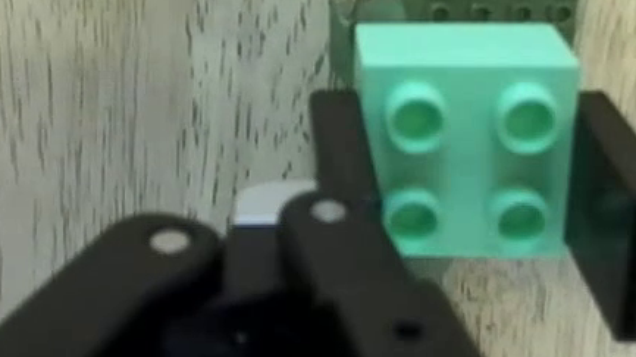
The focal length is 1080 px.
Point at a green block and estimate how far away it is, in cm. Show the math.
Pixel: (461, 84)
Endpoints: (467, 24), (467, 256)
Apparent size = 256 - 24 = 232 px
Real size ≈ 3.6 cm
Depth = focal length · real size / apparent size = 1080 · 3.6 / 232 = 16.8 cm
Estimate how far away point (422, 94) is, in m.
0.156
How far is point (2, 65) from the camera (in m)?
0.250
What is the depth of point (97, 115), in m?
0.257
